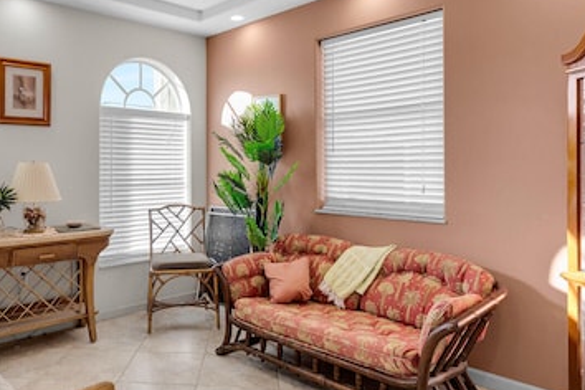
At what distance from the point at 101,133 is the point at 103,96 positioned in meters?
0.33

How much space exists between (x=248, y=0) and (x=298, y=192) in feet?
5.41

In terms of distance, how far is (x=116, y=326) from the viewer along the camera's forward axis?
389 centimetres

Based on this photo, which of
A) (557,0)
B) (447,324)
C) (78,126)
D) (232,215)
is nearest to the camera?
(447,324)

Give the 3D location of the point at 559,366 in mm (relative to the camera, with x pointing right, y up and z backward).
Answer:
(1410, -920, -2980)

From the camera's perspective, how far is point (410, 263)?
3273 mm

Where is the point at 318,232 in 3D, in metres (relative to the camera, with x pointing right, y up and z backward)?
(0.18, -0.29, -3.98)

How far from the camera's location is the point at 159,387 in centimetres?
287

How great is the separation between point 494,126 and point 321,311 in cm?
155

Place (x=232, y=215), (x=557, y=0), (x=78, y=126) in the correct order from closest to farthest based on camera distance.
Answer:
(x=557, y=0), (x=78, y=126), (x=232, y=215)

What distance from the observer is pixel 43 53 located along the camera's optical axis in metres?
3.51

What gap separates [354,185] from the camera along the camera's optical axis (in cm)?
384

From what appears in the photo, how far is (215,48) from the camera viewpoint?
472cm

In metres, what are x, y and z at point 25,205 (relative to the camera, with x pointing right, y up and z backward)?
(-2.11, -0.09, -3.48)

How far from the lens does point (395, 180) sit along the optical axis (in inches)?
143

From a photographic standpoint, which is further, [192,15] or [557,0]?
[192,15]

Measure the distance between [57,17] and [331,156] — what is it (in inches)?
99.1

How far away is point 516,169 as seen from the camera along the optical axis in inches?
120

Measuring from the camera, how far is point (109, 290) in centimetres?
409

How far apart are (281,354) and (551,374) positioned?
4.93ft

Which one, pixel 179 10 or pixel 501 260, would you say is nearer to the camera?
pixel 501 260

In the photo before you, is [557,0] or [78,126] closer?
[557,0]

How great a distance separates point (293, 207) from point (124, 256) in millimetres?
1600
